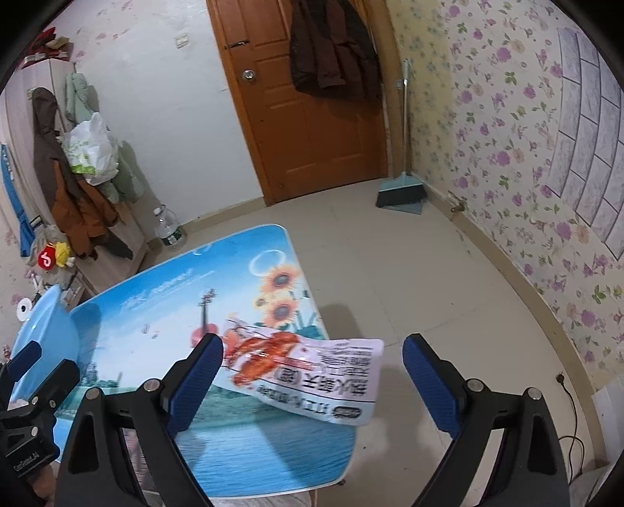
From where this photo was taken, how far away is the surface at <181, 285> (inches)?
12.2in

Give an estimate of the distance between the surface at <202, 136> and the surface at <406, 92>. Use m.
1.212m

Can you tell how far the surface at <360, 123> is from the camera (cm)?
131.6cm

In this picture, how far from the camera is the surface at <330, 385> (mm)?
170mm

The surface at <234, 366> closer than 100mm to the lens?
nope

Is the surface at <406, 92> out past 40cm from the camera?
yep

